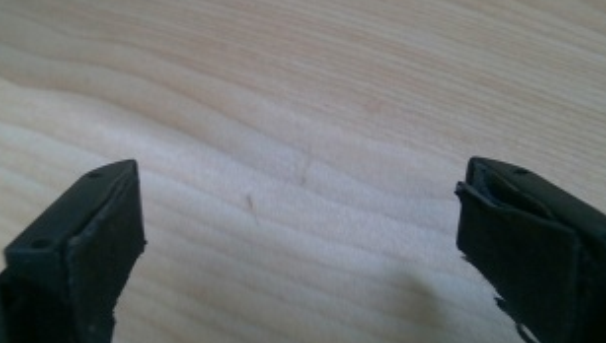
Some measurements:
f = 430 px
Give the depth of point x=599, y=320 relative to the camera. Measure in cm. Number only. 7.0
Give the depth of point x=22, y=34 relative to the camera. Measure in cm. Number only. 15.3
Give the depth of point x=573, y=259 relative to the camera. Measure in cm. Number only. 7.0
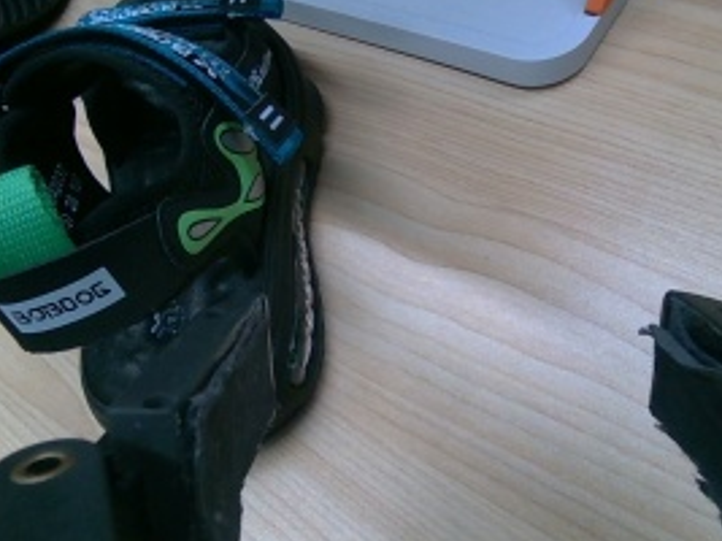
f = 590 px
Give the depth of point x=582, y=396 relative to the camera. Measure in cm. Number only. 16.4
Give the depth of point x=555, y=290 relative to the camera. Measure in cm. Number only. 18.1
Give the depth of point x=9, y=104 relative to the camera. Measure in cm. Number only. 16.5
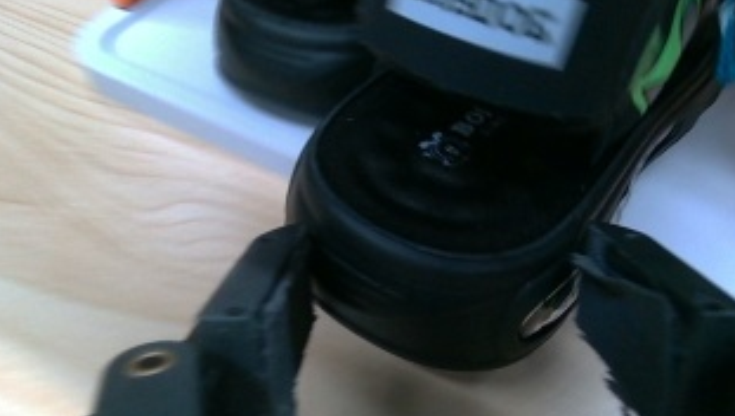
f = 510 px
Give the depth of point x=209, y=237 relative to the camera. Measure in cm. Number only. 15.2
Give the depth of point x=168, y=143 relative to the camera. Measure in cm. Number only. 17.5
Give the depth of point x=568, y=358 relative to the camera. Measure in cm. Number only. 12.7
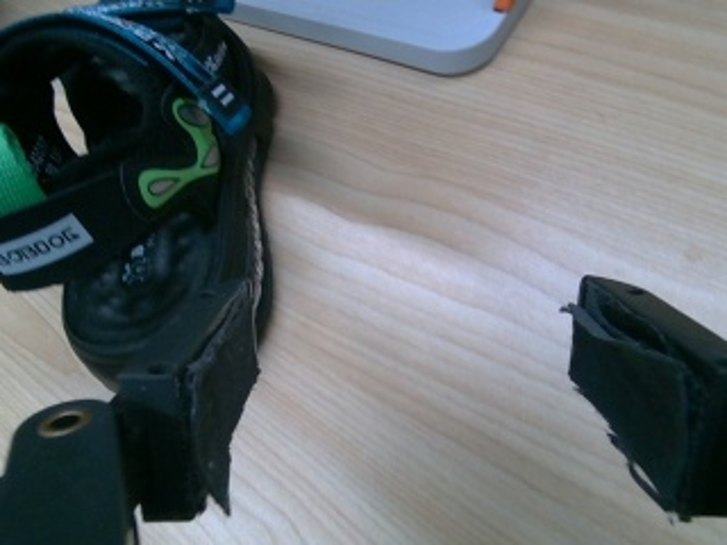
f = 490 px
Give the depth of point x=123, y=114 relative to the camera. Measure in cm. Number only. 19.6
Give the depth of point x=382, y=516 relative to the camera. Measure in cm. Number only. 14.9
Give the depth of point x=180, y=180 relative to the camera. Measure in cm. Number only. 15.3
